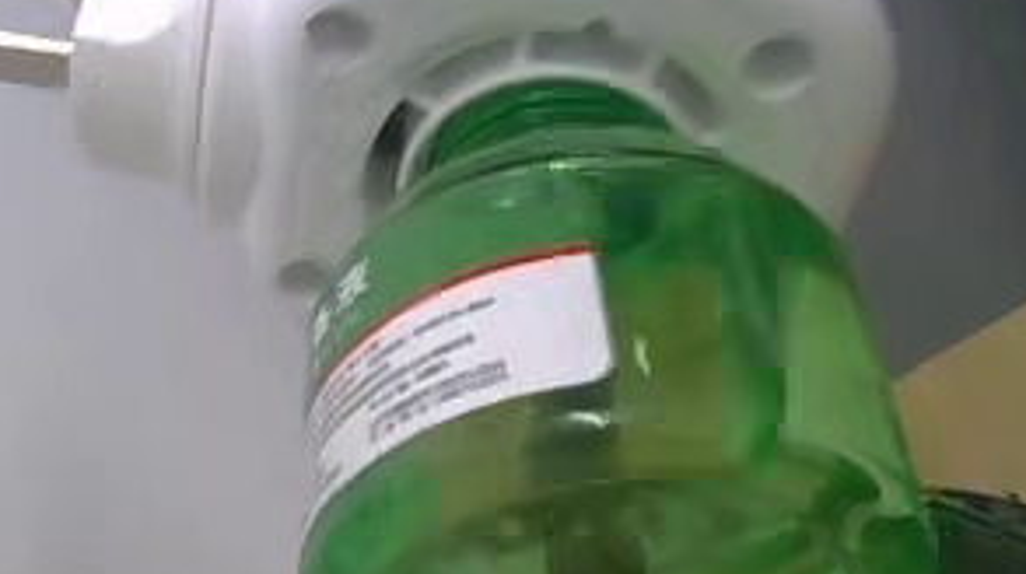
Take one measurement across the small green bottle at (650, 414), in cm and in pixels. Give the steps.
Real span ≈ 4.0 cm
Edge pixels: (309, 414), (894, 414)
Span in pixels = 894 − 309 = 585 px
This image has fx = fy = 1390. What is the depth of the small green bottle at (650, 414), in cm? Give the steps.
Depth = focal length × real span / span in pixels = 1390 × 4.0 / 585 = 9.5 cm
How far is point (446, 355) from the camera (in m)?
0.091
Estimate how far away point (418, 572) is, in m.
0.094
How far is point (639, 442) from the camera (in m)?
0.085
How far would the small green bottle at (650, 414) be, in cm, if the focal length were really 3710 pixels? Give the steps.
Depth = focal length × real span / span in pixels = 3710 × 4.0 / 585 = 25.4 cm
